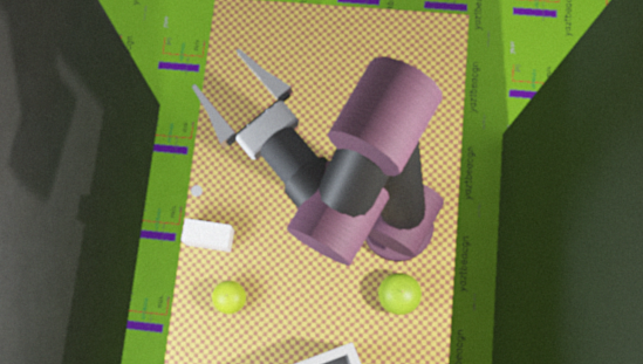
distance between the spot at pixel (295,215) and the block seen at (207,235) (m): 0.4
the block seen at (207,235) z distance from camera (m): 1.3
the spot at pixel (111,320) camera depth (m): 1.9
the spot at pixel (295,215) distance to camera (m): 1.0
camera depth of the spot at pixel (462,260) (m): 2.1
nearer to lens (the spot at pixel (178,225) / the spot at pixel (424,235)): spot at pixel (424,235)
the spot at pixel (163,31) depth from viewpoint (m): 2.3
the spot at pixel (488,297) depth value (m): 2.1
